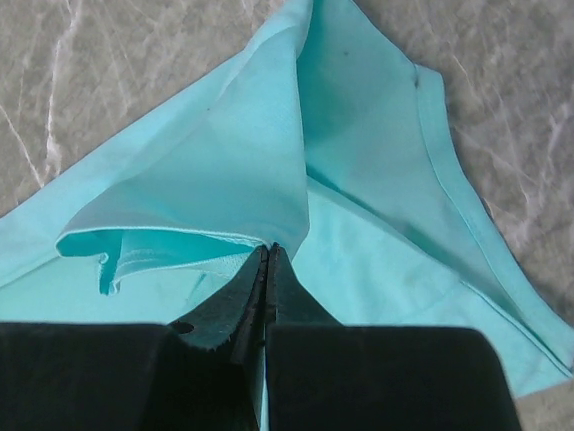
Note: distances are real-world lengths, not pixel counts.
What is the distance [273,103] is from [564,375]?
0.236 meters

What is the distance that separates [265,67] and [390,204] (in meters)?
0.110

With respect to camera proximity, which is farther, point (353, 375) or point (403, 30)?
point (403, 30)

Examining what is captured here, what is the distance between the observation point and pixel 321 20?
22.7 cm

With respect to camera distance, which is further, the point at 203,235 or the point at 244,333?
the point at 203,235

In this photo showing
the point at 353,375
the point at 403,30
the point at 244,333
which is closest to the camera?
the point at 353,375

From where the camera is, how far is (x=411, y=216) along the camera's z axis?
0.788 ft

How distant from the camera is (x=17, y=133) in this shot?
31.0 centimetres

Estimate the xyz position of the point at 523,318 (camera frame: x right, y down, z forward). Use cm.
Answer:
(14.3, 6.2, 23.8)

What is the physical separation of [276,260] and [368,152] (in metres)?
0.133

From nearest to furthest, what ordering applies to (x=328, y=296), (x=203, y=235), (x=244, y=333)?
(x=244, y=333) < (x=203, y=235) < (x=328, y=296)

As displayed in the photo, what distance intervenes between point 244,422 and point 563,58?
24.1 cm

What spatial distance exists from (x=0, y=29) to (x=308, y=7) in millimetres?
245

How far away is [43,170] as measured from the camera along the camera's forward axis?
1.019 feet

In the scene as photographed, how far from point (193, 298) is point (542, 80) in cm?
26.0

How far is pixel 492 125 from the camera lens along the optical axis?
22.4cm

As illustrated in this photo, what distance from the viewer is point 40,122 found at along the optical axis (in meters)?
0.302

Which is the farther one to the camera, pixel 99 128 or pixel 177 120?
pixel 99 128

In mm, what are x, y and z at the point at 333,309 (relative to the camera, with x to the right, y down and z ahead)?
(31, 63, 264)

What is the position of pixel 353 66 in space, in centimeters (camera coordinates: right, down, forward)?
(3.9, -8.8, 23.0)

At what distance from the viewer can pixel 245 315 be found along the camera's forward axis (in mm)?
85

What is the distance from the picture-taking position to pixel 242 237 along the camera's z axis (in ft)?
0.570

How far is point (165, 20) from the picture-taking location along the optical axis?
0.258 m
